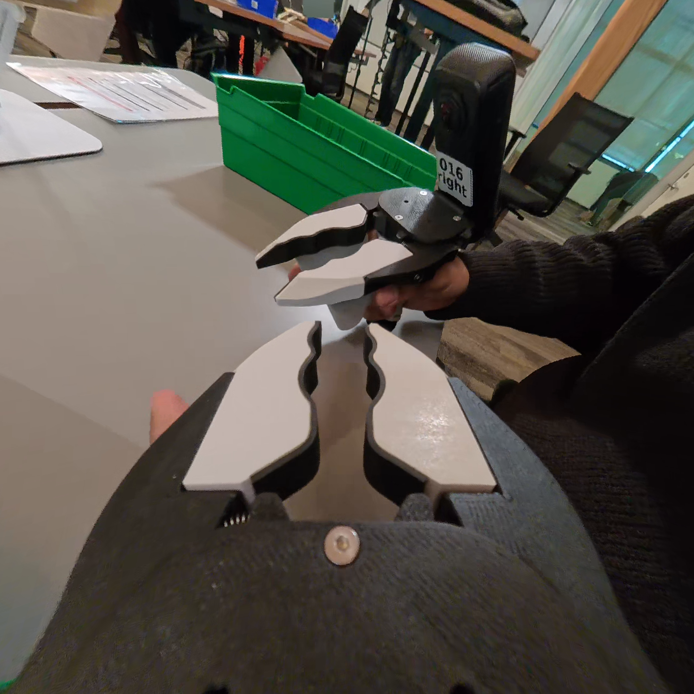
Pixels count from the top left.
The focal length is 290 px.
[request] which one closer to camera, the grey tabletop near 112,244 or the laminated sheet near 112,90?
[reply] The grey tabletop, by the look of it.
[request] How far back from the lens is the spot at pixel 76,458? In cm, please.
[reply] It's roughly 15.8 cm from the lens.
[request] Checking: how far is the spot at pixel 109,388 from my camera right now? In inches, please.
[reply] The camera is 7.3 in from the spot at pixel 109,388.
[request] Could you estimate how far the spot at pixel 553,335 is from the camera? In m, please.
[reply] About 0.340 m from the camera.
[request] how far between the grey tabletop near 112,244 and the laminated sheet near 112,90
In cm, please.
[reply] Best guess: 43.2 cm.
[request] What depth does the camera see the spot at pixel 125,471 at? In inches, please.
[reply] About 6.3 in from the camera.
